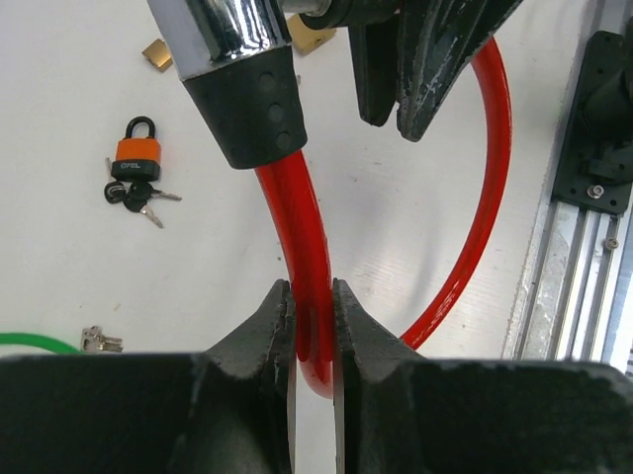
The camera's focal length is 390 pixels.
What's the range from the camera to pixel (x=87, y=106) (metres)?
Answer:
0.43 metres.
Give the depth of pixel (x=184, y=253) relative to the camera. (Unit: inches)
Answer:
16 inches.
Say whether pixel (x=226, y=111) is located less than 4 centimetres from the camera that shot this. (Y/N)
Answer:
N.
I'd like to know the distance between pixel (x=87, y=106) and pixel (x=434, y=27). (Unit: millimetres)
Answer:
447 millimetres.
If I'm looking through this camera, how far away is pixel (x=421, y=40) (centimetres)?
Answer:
11 centimetres.
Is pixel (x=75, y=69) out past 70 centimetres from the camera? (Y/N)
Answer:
N.
